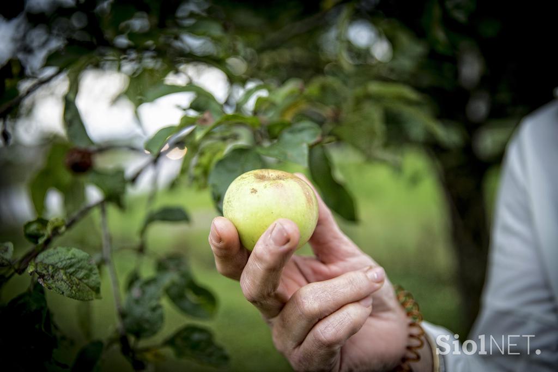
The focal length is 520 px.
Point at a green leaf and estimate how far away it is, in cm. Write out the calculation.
Location: (74, 115)
Endpoints: (69, 72), (78, 146)
Size in pixels = sqrt((78 - 69)**2 + (146 - 72)**2) = 75 px
Physical size ~ 5.3 cm
Depth = focal length * physical size / size in pixels = 520 * 5.3 / 75 = 36.7 cm
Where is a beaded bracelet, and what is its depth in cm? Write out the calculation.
Location: (413, 329)
Endpoints: (408, 291), (411, 370)
Size in pixels = sqrt((411 - 408)**2 + (370 - 291)**2) = 79 px
Physical size ~ 6.5 cm
Depth = focal length * physical size / size in pixels = 520 * 6.5 / 79 = 42.8 cm
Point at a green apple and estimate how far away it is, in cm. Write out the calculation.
Location: (270, 204)
Endpoints: (223, 203), (316, 205)
Size in pixels = sqrt((316 - 223)**2 + (205 - 203)**2) = 93 px
Physical size ~ 6.0 cm
Depth = focal length * physical size / size in pixels = 520 * 6.0 / 93 = 33.5 cm
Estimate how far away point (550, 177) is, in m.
0.579
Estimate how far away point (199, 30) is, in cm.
39.9
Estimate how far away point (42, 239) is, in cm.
33.5
